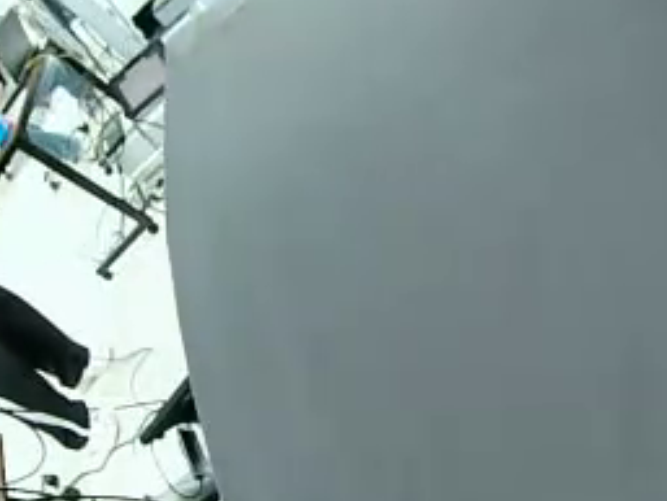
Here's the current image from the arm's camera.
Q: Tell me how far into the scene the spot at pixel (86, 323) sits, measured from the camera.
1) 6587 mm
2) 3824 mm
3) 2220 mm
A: 3
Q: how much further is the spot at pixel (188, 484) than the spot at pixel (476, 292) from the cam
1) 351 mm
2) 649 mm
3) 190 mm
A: 2
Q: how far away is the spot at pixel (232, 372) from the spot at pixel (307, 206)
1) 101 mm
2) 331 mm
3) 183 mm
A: 3
